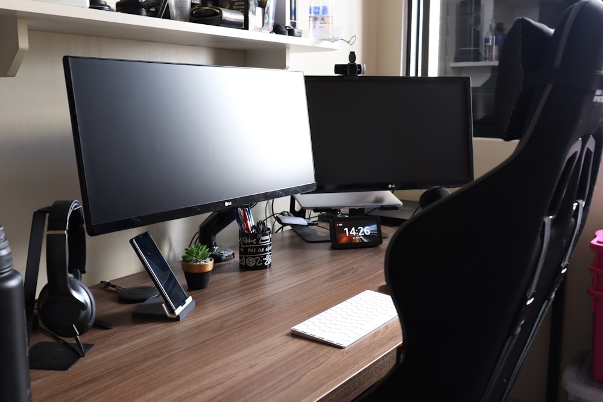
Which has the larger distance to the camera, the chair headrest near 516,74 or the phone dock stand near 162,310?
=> phone dock stand
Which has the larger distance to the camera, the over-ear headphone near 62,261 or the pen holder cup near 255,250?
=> pen holder cup
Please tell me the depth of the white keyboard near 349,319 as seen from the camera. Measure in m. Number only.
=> 1.727
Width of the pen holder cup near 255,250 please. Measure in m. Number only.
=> 0.080
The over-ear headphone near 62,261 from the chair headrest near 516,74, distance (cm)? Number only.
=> 78.2
